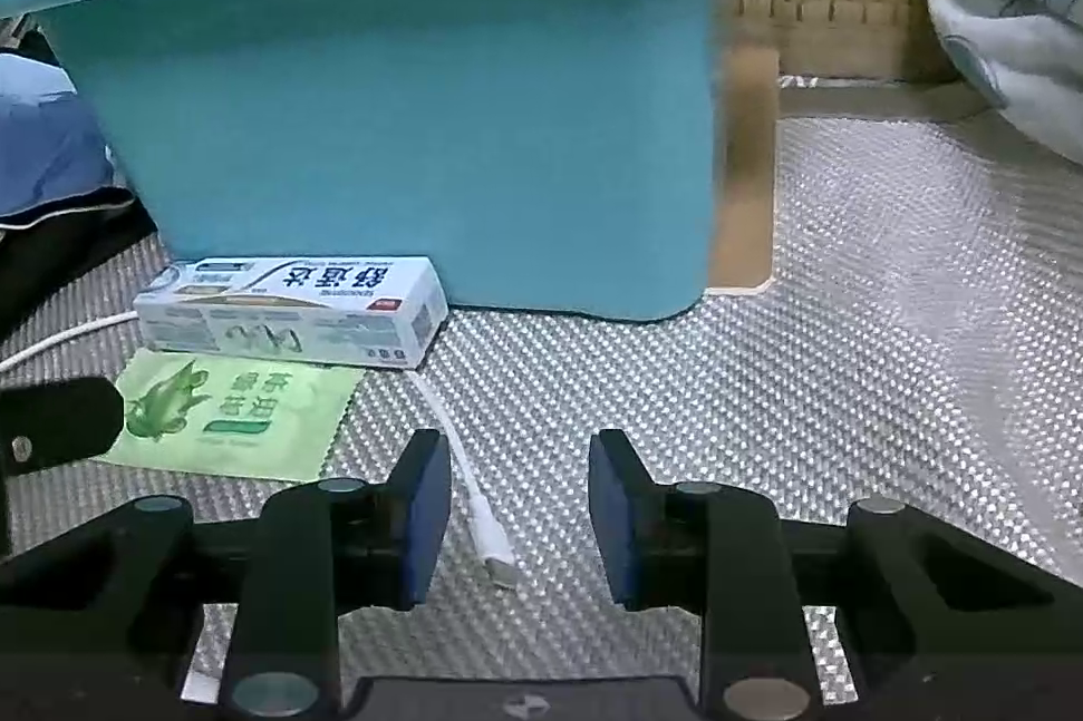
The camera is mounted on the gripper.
Query: Does the white toothpaste box at x=308, y=311 come in narrower than 8 centimetres? Reply YES or NO.
Result: YES.
Query: For reaching the teal plastic bin at x=433, y=29, does the white toothpaste box at x=308, y=311 go up or down in the picture?
Result: Up.
Query: what sideways direction should the white toothpaste box at x=308, y=311 move in to be centred in the image horizontally?
Result: Right.
